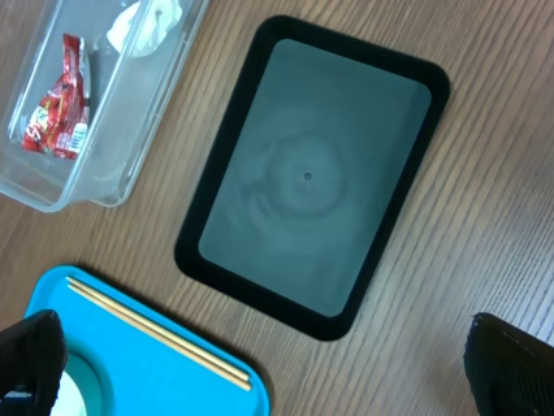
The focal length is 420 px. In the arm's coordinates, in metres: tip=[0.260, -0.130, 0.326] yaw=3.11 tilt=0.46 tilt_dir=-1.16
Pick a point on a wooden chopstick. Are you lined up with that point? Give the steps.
Wooden chopstick: pixel (169, 338)
Where the gripper would land: (334, 211)
Offset right in the image ≈ -0.177 m
Offset up in the image ≈ -0.145 m
Image right, in the arm's axes = (cos(yaw), sin(yaw)) = (cos(3.11), sin(3.11)) = (-1.000, 0.032)
Image up, in the arm's axes = (-sin(yaw), cos(yaw)) = (-0.032, -1.000)
Move = offset right * image right + offset up * image up = -0.177 * (-1.000, 0.032) + (-0.145) * (-0.032, -1.000) = (0.182, 0.139) m
Target = tip + move = (0.260, -0.130) + (0.182, 0.139) = (0.442, 0.009) m
Length of the move = sqrt(0.182^2 + 0.139^2) = 0.229 m
Lined up (within 0.02 m)? 0.229 >= 0.02, so no
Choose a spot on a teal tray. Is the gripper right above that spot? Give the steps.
Teal tray: pixel (155, 382)
Where the gripper would land: (334, 211)
Offset right in the image ≈ -0.197 m
Offset up in the image ≈ -0.198 m
Image right, in the arm's axes = (cos(yaw), sin(yaw)) = (cos(3.11), sin(3.11)) = (-1.000, 0.032)
Image up, in the arm's axes = (-sin(yaw), cos(yaw)) = (-0.032, -1.000)
Move = offset right * image right + offset up * image up = -0.197 * (-1.000, 0.032) + (-0.198) * (-0.032, -1.000) = (0.203, 0.192) m
Target = tip + move = (0.260, -0.130) + (0.203, 0.192) = (0.463, 0.062) m
Length of the move = sqrt(0.203^2 + 0.192^2) = 0.279 m
Lined up (within 0.02 m)? 0.279 >= 0.02, so no
